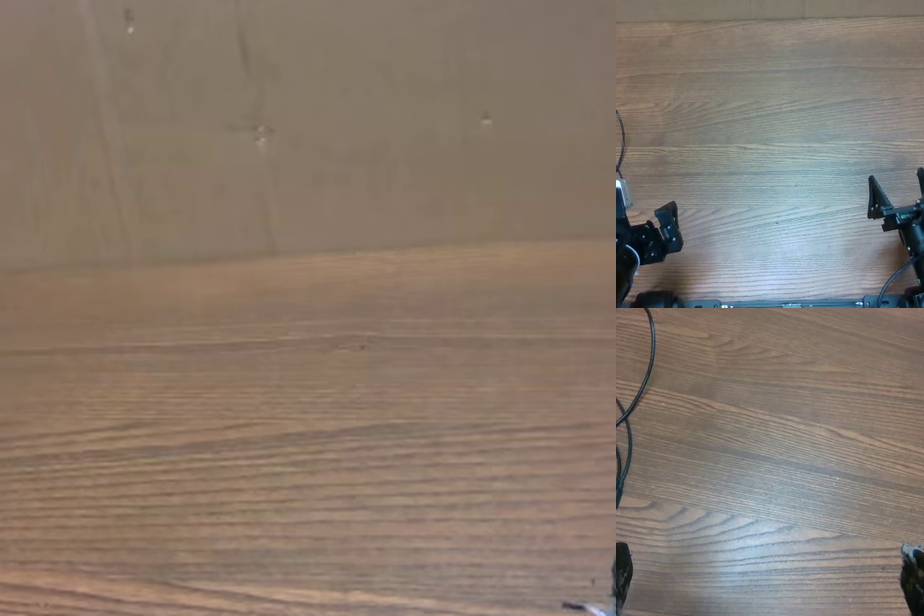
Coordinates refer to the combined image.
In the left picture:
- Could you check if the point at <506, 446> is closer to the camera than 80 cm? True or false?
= true
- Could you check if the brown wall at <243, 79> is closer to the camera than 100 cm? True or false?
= true
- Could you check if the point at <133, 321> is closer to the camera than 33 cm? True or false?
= false
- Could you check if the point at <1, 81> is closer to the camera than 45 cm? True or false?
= false
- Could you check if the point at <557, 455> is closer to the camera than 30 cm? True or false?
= false
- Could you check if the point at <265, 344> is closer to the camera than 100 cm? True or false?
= true
